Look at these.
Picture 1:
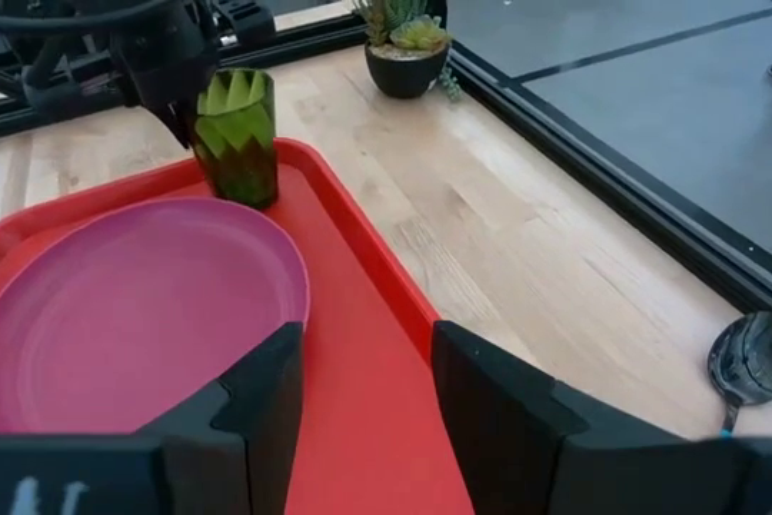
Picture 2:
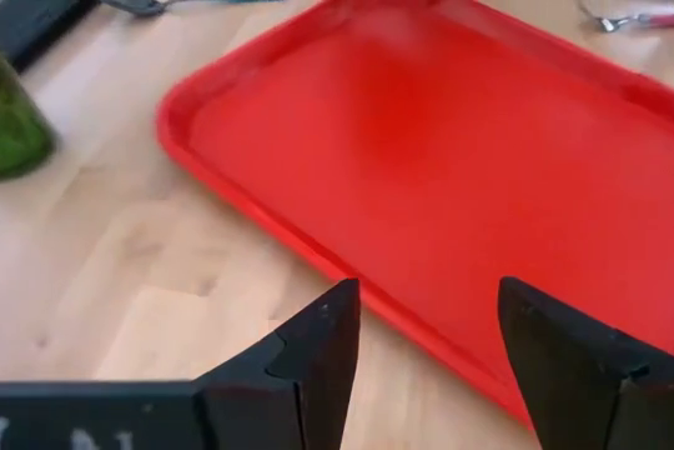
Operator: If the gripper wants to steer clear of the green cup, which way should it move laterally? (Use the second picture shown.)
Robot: Right.
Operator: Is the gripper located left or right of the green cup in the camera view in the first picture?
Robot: Right.
